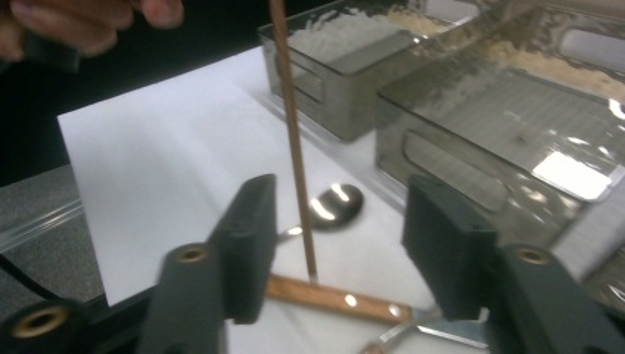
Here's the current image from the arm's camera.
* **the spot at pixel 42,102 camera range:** 41.8 in
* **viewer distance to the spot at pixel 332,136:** 13.2 in
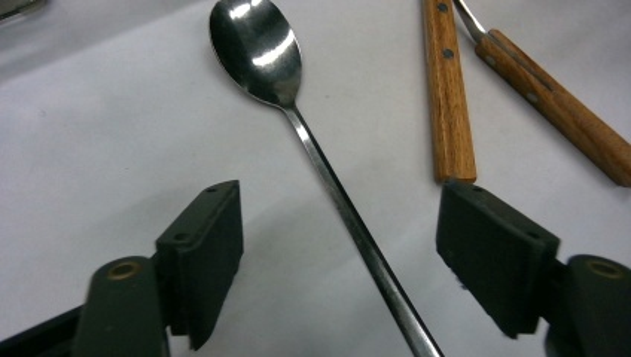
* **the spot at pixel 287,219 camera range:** 5.0 in
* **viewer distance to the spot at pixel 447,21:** 6.1 in
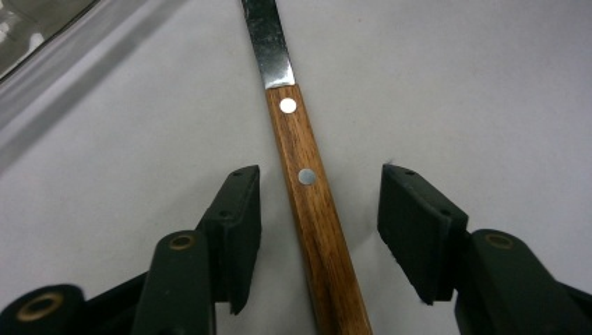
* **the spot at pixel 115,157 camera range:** 4.4 in
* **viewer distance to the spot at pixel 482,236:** 2.6 in
